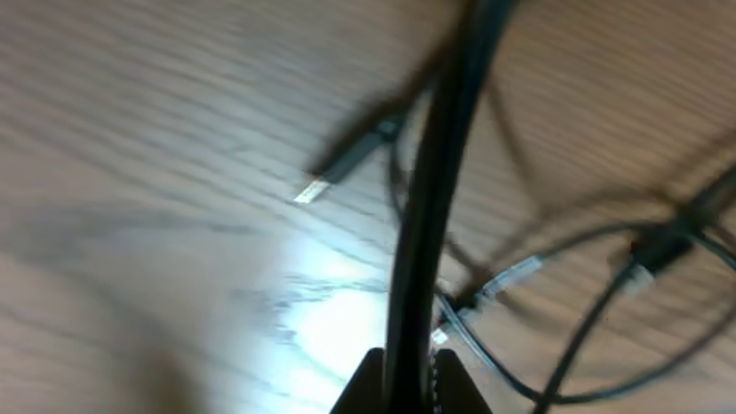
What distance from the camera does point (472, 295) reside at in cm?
21.4

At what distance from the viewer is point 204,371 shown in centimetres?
23.2

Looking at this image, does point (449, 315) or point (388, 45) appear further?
point (449, 315)

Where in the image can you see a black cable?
(452, 124)

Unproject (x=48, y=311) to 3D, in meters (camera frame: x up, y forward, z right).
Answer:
(-0.043, 0.221, -0.133)

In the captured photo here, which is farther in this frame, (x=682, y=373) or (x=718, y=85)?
(x=682, y=373)

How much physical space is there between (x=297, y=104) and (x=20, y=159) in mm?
105

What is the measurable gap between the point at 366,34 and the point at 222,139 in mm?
65

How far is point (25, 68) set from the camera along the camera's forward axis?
18.3 centimetres

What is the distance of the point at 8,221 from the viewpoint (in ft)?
0.674

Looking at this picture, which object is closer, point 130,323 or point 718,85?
point 718,85

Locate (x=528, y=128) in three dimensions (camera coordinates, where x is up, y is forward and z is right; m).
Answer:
(0.030, 0.186, 0.061)

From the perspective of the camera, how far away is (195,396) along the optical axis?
23.7 centimetres

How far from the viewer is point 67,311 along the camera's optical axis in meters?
0.221

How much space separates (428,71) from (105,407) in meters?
0.209

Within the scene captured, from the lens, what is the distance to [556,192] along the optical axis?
0.640ft

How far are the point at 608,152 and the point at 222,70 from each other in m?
0.148

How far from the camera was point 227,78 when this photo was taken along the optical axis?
0.182 meters
